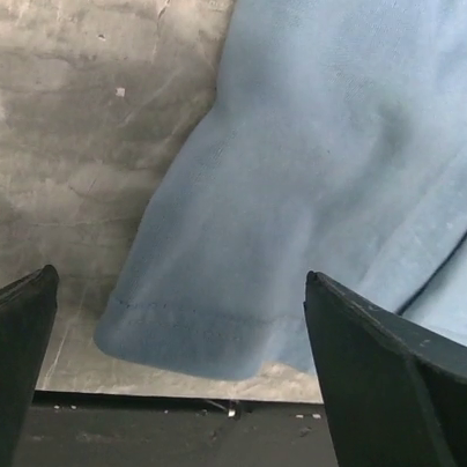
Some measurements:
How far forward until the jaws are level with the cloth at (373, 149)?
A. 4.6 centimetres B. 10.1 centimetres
A. 4.6 centimetres
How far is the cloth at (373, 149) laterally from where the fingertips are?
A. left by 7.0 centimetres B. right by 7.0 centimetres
B. right by 7.0 centimetres
